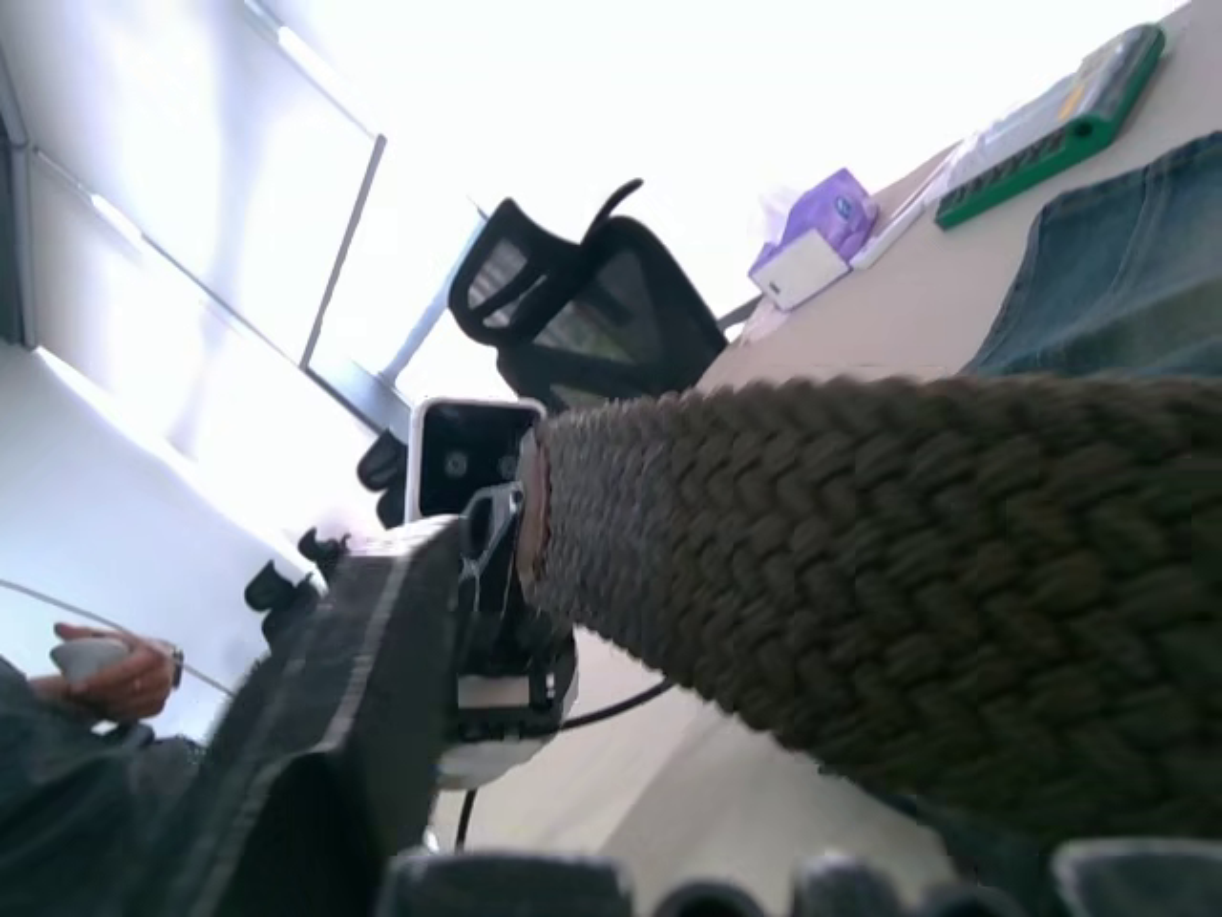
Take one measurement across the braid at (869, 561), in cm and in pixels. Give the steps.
Real size: about 3.8 cm
Endpoints: (869, 383), (869, 788)
Apparent size = 788 - 383 = 405 px
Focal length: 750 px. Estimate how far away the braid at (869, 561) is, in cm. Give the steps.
Distance from the camera = focal length * real size / apparent size = 750 * 3.8 / 405 = 7.0 cm
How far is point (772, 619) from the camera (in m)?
0.075
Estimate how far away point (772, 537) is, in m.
0.076
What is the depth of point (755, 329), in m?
0.846
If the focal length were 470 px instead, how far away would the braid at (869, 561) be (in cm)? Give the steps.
Distance from the camera = focal length * real size / apparent size = 470 * 3.8 / 405 = 4.4 cm
